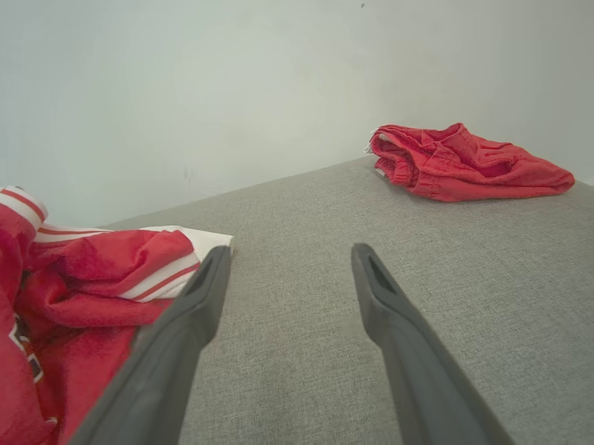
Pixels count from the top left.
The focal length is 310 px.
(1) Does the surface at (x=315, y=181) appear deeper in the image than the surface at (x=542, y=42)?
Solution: no
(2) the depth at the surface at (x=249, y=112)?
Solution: 579 millimetres
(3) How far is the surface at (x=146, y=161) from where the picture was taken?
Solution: 593 millimetres
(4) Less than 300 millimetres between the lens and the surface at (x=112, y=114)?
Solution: no
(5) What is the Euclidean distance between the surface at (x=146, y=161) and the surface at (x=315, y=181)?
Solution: 363 millimetres
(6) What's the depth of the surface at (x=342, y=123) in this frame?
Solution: 605 millimetres
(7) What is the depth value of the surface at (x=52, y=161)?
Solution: 571 millimetres
